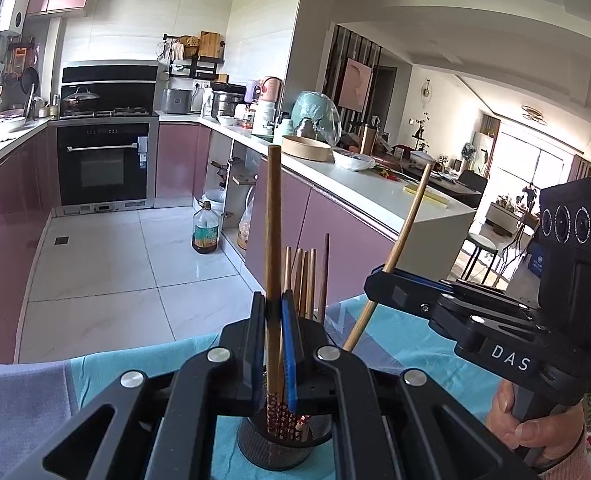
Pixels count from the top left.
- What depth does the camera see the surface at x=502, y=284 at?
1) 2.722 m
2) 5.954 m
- 1
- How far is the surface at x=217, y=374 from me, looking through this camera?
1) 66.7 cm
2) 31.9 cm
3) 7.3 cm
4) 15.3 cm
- 3
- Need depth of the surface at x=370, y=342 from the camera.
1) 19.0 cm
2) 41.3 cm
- 2
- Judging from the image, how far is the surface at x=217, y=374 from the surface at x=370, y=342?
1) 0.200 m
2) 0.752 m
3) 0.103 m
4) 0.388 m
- 4
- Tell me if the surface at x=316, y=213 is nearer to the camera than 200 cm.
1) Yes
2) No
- 1
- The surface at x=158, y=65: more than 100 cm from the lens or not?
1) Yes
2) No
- 1
